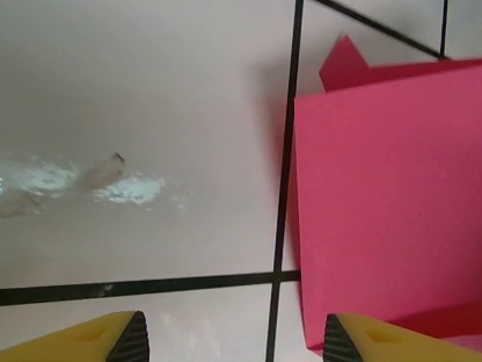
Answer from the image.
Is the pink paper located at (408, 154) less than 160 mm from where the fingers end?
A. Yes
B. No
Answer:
A. Yes
